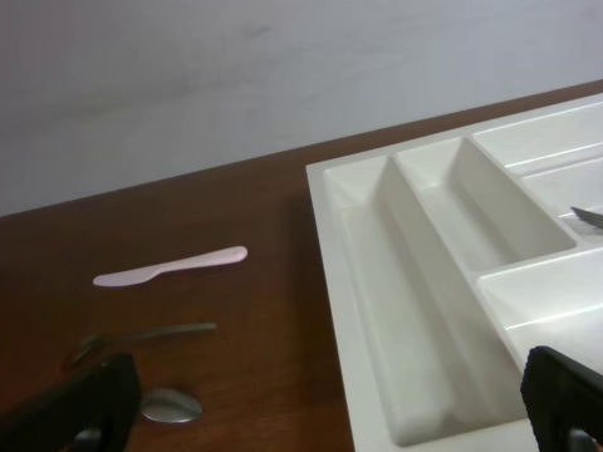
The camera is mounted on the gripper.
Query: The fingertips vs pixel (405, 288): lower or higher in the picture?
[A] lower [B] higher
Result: A
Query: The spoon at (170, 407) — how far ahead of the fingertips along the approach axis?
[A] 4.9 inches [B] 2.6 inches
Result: A
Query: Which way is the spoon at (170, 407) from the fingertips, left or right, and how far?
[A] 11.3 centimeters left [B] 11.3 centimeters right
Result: A
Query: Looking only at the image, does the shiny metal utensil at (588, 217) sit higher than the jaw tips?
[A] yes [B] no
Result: A
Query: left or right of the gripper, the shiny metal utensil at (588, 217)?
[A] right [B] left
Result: A
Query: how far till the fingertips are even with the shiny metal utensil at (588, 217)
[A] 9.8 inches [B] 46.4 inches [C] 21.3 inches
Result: A
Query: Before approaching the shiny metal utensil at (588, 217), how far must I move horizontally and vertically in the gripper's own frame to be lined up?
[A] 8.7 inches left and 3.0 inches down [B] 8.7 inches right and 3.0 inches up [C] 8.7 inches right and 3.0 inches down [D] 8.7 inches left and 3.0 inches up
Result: C
